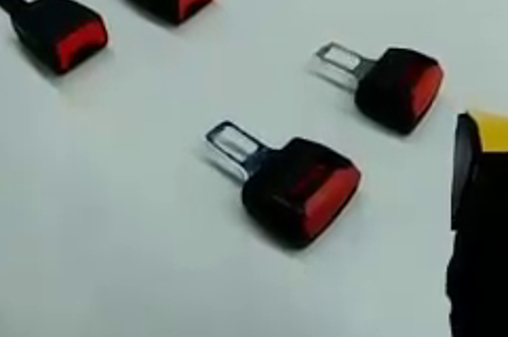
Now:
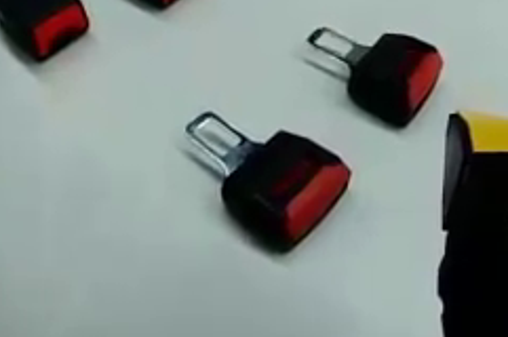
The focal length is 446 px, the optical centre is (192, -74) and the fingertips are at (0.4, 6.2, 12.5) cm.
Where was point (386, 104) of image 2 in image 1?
[392, 113]
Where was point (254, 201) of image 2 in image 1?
[272, 201]
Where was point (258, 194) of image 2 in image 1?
[277, 195]
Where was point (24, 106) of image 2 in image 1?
[44, 116]
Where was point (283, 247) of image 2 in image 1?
[300, 244]
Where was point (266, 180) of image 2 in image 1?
[284, 182]
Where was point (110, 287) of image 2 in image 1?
[135, 285]
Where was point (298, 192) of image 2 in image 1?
[313, 193]
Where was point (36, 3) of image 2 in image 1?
[57, 18]
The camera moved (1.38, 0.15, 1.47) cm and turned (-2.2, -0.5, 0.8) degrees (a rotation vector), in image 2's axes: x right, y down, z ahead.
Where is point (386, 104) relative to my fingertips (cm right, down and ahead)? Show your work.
Match in image 1: (392, 113)
Lens distortion: too large to triangulate
Depth by eye: about 21.9 cm
Right of the camera: about 10.9 cm
Down from the camera: about 10.0 cm
From the fingertips = (right, down, depth) - fingertips = (10.9, 10.0, 21.9) - (0.4, 6.2, 12.5) = (10.5, 3.8, 9.4) cm
Is that point where the fingertips would close? no
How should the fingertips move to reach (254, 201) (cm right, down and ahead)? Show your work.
Match in image 1: (272, 201)
Lens distortion: too large to triangulate
Depth by eye: about 16.8 cm
Right of the camera: about 2.7 cm
Down from the camera: about 12.1 cm
From the fingertips = (right, down, depth) - fingertips = (2.7, 12.1, 16.8) - (0.4, 6.2, 12.5) = (2.3, 5.9, 4.3) cm
Is that point where the fingertips would close? no
